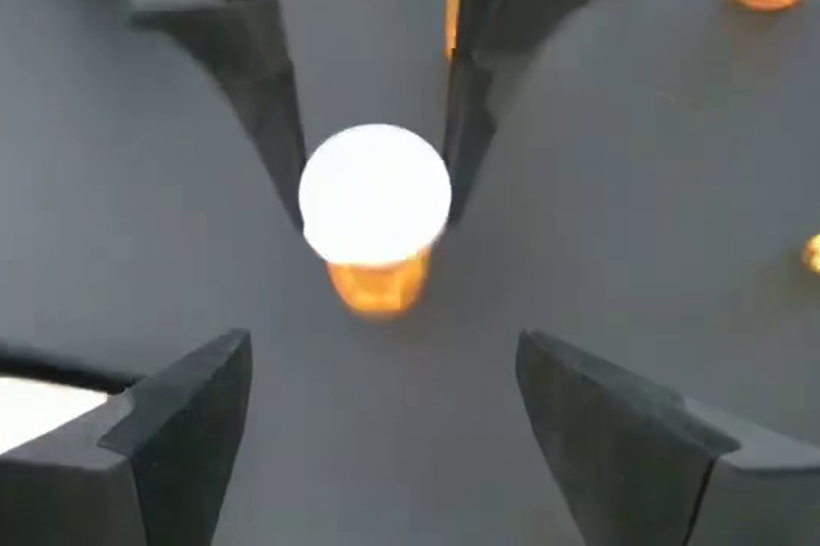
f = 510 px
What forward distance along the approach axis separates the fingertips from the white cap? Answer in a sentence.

It's 5.6 cm.

